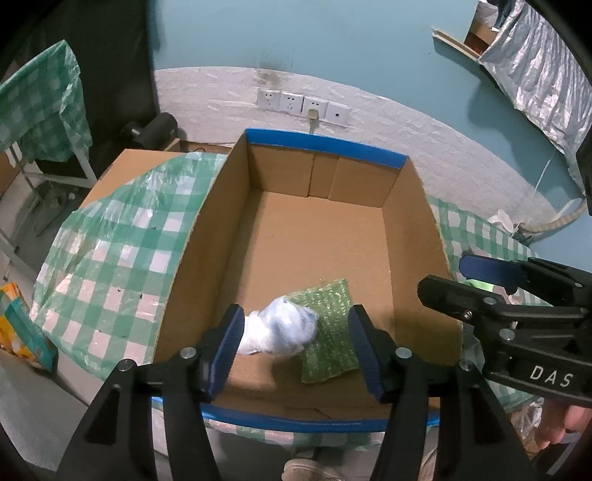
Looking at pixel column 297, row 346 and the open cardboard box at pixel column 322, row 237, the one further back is the open cardboard box at pixel column 322, row 237.
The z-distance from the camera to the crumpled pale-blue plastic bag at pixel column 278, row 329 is 17.6cm.
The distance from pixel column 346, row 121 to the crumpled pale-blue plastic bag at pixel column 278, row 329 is 77.3cm.
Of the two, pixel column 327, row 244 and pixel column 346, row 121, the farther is pixel column 346, row 121.
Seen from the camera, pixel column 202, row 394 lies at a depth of 6.1cm.
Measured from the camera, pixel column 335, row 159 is 28.6cm away.
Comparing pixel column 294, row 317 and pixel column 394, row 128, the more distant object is pixel column 394, row 128.
